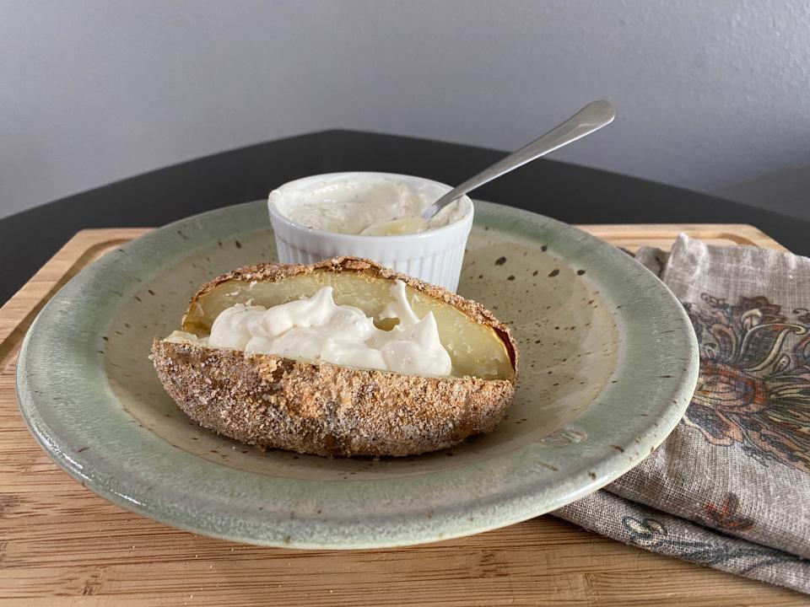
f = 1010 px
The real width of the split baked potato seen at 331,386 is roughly 2.6 inches.
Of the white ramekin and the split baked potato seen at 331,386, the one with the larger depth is the white ramekin.
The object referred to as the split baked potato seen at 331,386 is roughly 4.7 inches long.
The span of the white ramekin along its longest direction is 3.1 inches.
